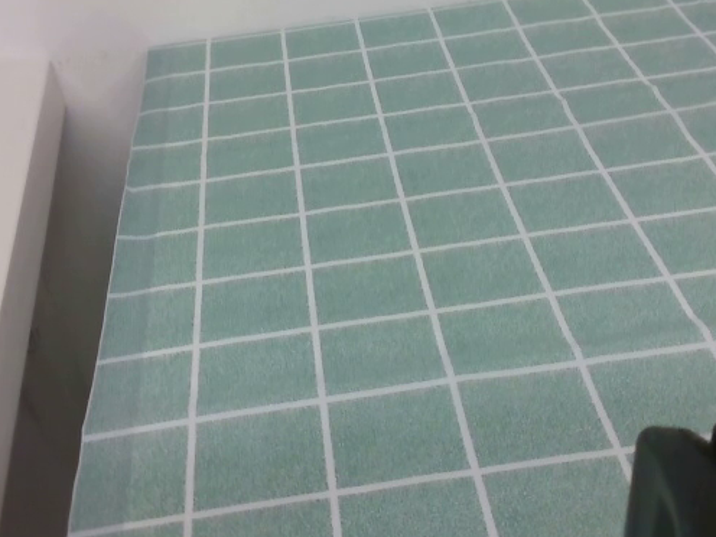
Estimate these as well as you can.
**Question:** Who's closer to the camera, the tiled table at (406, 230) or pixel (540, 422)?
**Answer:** pixel (540, 422)

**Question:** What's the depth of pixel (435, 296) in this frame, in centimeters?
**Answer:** 35.5

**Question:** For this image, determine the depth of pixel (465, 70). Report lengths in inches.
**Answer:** 19.7

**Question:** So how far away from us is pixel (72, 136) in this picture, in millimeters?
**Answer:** 574

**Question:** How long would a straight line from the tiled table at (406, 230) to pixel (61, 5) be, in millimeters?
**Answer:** 274

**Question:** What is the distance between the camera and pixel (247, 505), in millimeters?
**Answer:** 285

